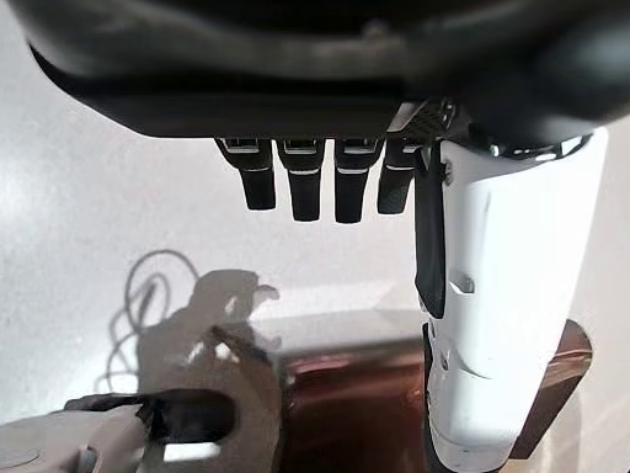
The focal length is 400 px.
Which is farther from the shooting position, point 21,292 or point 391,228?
point 391,228

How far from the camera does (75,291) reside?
498mm

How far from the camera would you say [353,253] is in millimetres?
644

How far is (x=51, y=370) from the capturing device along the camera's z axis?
0.465 m

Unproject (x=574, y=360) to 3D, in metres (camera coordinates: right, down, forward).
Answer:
(0.202, 0.096, 0.299)

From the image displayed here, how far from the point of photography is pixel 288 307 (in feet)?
1.900

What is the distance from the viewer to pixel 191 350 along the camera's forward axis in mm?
518

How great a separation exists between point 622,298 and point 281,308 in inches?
30.85

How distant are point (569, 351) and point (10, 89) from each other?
0.715m

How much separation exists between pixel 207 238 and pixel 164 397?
0.701 feet

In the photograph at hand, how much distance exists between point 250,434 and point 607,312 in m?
0.779

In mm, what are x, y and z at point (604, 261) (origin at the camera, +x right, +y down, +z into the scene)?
(656, 57, 871)

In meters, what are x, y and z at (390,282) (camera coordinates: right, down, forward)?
(0.125, 0.077, 0.649)

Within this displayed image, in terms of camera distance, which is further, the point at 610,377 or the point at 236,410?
the point at 610,377

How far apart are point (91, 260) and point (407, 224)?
48.4 centimetres

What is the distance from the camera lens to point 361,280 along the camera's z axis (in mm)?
632

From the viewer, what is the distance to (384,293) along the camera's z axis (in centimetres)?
63.8

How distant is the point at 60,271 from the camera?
0.500 metres

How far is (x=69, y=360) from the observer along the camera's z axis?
47.3cm

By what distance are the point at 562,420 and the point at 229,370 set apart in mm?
608
